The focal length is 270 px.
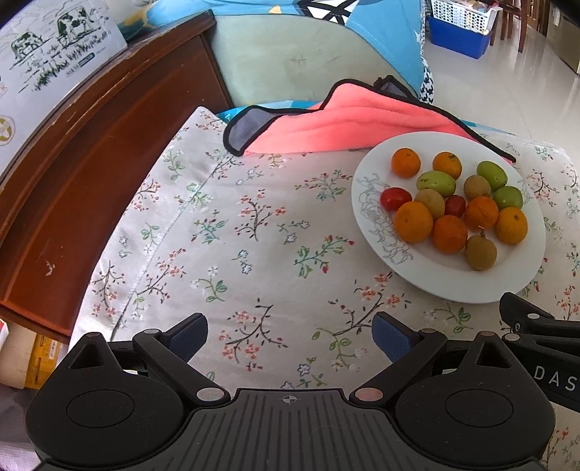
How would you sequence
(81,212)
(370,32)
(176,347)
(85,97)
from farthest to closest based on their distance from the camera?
1. (370,32)
2. (81,212)
3. (85,97)
4. (176,347)

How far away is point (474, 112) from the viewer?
760 mm

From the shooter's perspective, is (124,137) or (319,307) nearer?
(319,307)

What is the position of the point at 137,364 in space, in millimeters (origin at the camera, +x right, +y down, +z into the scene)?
(-57, 42, 82)

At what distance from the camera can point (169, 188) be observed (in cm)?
29.5

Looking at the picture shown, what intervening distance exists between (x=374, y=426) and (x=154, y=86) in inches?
14.91

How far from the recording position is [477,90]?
2.753 ft

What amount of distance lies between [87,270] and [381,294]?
0.304 meters

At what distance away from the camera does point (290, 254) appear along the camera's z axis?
0.773ft

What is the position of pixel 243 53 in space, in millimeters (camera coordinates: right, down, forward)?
(-73, -308, 336)

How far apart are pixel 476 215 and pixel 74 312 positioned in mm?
422

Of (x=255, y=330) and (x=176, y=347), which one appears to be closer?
(x=176, y=347)

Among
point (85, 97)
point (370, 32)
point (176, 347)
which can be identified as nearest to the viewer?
point (176, 347)

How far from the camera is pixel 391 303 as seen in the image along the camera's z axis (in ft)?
0.639

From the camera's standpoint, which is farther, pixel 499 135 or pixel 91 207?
pixel 499 135

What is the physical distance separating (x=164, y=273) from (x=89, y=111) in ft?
0.622

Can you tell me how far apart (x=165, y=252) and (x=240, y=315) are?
119 millimetres

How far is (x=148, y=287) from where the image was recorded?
0.255 metres

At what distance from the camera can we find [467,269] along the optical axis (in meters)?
0.188

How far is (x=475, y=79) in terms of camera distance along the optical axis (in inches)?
34.87

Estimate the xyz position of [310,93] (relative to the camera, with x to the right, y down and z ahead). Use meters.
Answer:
(0.030, -0.244, 0.368)

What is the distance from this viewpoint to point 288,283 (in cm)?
22.3

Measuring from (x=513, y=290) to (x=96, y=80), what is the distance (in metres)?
0.428
